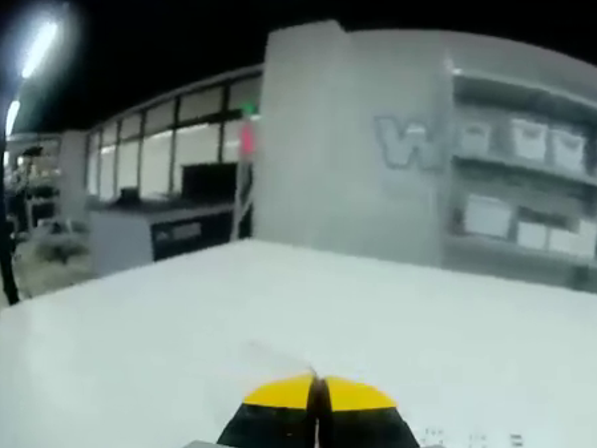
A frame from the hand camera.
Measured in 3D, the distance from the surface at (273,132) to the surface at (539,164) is 249cm.
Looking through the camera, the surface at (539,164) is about 150cm away.
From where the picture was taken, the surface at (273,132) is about 285cm away.
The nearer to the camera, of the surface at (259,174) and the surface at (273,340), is the surface at (273,340).
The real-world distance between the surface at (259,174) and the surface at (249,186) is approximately 23cm.
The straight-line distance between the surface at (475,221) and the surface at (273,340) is 226cm.
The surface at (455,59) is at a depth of 215cm.
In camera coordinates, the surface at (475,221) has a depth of 202cm.
